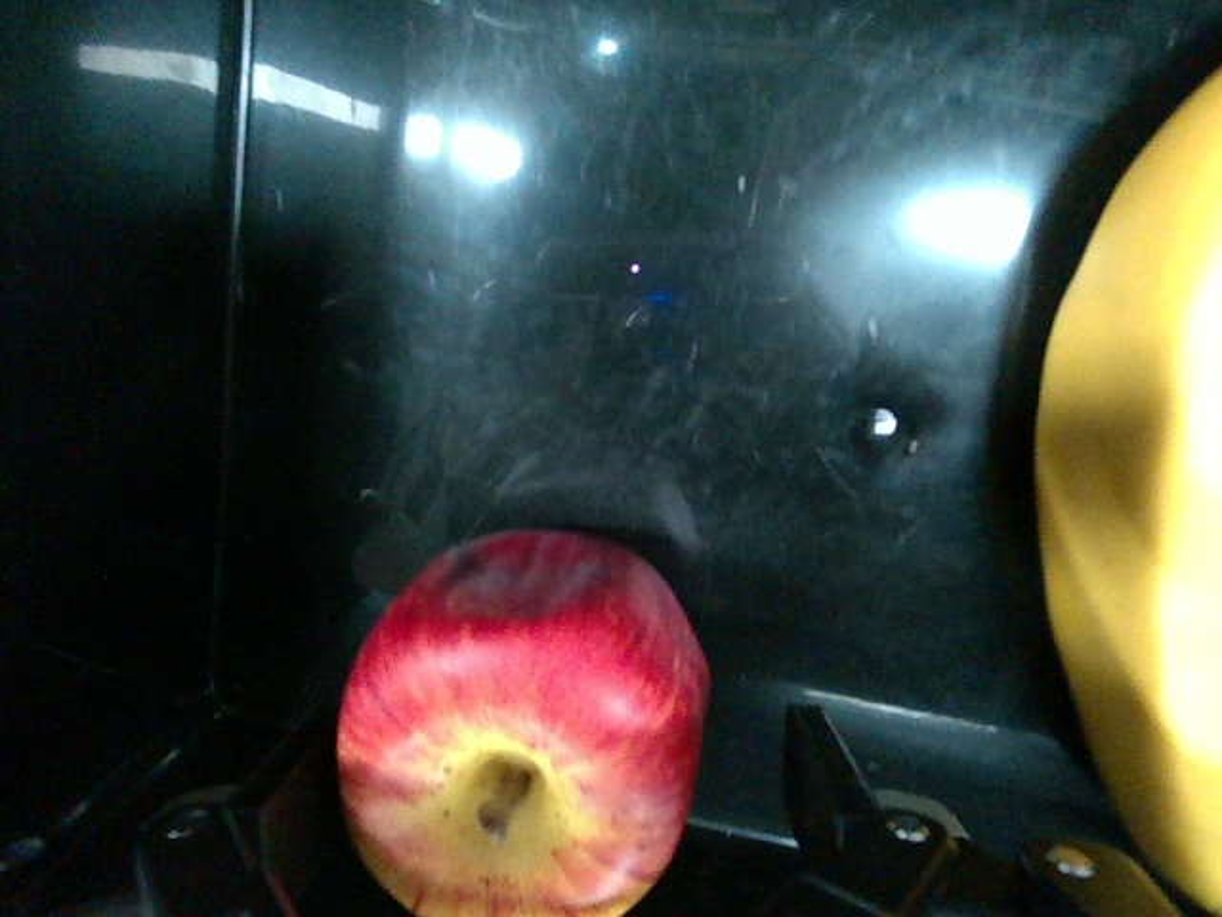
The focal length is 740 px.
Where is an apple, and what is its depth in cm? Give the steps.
Location: (524, 705)
Edges: (338, 724), (701, 724)
Size in the image = 701 − 338 = 363 px
Real size ≈ 6.2 cm
Depth = focal length × real size / size in the image = 740 × 6.2 / 363 = 12.6 cm
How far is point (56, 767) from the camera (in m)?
0.163
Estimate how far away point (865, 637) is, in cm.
17.2
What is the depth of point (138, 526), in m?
0.170
